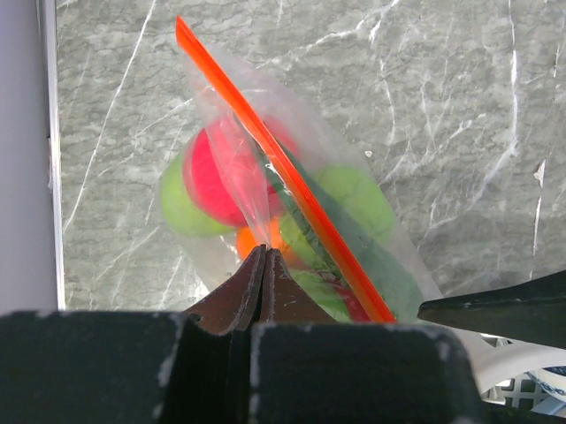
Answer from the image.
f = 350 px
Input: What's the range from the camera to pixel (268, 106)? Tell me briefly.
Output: Roughly 35.1cm.
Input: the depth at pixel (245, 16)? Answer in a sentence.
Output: I'd estimate 34.3cm.
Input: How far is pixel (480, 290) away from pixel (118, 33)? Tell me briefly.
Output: About 46.2cm apart.
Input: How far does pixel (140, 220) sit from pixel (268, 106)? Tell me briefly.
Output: Best guess: 18.1cm.
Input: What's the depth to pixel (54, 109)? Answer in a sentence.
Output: Pixel (54, 109) sits about 36.5cm away.
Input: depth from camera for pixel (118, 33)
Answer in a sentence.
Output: The camera is 34.9cm from pixel (118, 33).
